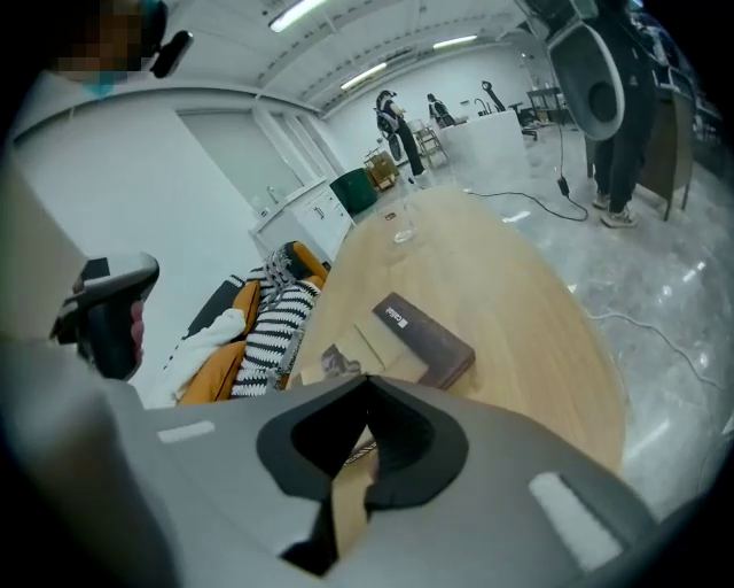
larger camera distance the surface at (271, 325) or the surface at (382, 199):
the surface at (382, 199)
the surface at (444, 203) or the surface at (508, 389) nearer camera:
the surface at (508, 389)
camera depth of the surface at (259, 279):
37 inches
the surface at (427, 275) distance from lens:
12 inches
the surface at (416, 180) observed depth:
100 inches
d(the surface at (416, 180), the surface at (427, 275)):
115 inches
